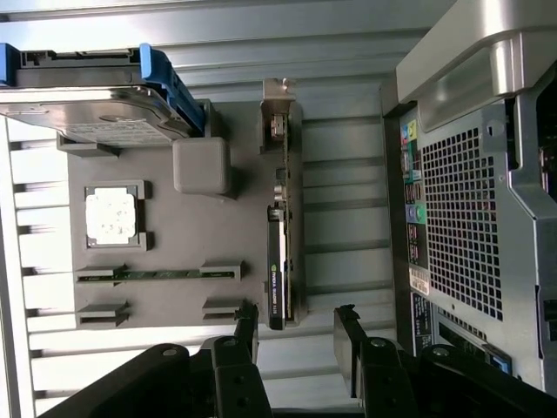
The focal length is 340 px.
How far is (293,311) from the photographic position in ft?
0.919

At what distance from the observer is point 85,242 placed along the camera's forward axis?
305 millimetres

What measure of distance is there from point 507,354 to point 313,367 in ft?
0.606

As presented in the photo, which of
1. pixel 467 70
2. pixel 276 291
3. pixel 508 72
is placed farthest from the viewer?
pixel 276 291

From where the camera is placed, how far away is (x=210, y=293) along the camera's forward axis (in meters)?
0.322

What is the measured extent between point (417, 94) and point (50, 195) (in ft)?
1.102

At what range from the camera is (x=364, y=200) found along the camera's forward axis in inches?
12.85

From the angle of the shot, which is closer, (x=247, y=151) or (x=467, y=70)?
(x=467, y=70)

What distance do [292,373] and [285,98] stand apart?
256mm

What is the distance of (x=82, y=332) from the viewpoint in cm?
33.0

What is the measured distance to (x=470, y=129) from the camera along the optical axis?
204mm

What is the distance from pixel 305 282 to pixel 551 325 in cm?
19.4

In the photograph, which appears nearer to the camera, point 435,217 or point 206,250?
point 435,217

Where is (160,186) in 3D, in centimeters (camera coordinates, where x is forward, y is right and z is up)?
(31.9, -10.9, 2.5)

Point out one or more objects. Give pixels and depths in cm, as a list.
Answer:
- gpu (283,235): 24.5 cm

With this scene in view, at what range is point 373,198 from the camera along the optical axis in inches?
12.84

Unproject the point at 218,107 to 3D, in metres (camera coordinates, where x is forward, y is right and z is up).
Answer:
(0.319, -0.056, 0.098)

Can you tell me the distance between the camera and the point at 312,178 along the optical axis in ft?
1.070
